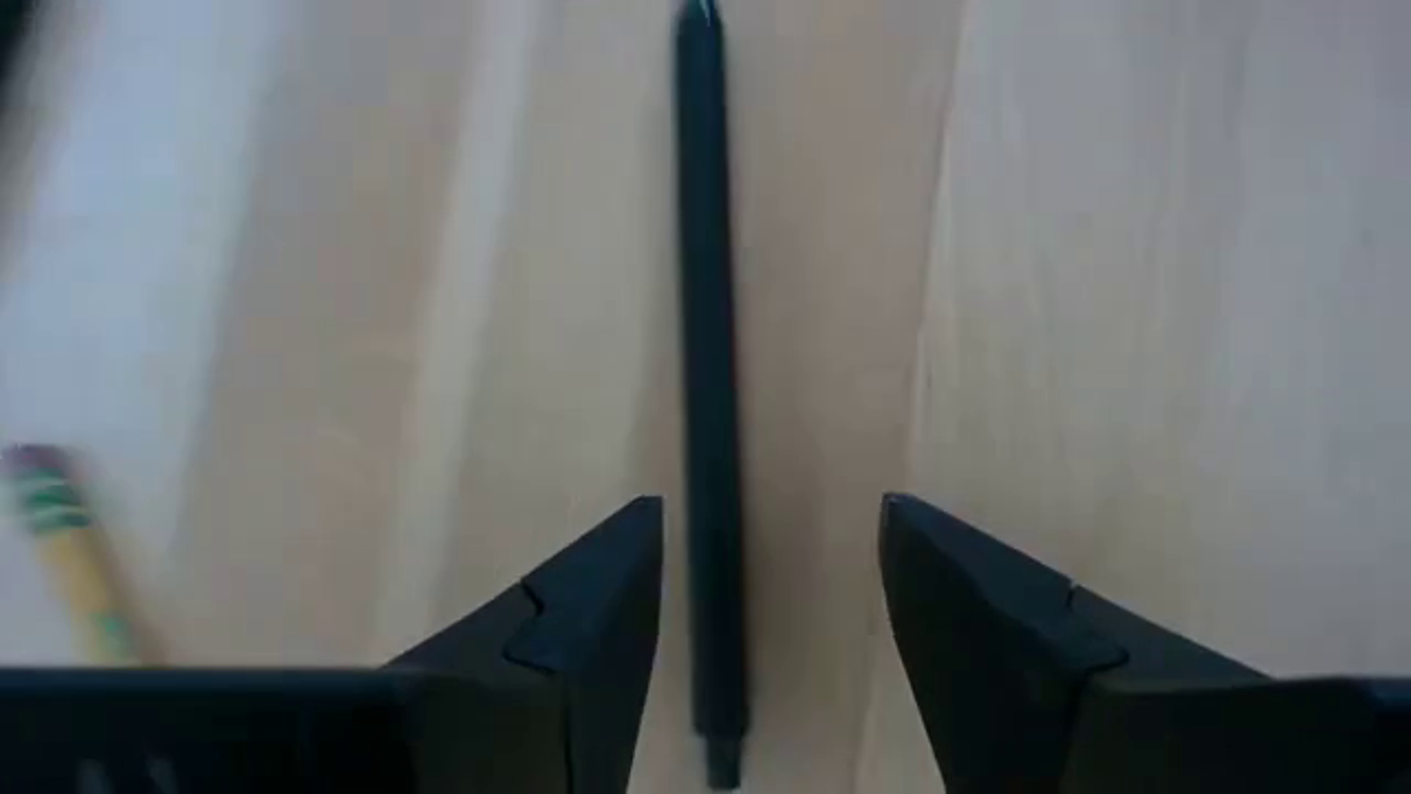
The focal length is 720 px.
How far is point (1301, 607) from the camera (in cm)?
11.2
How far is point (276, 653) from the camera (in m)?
0.143
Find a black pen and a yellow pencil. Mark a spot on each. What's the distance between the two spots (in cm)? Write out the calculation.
Black pen: pixel (704, 378), depth ~ 13.2 cm
Yellow pencil: pixel (65, 541), depth ~ 15.5 cm
Offset across the image ~ 14.4 cm
Depth offset = 15.5 - 13.2 = 2.3 cm
Total distance = sqrt(offset across the image**2 + depth offset**2) = sqrt(14.4**2 + 2.3**2) = 14.6 cm
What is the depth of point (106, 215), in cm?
16.2
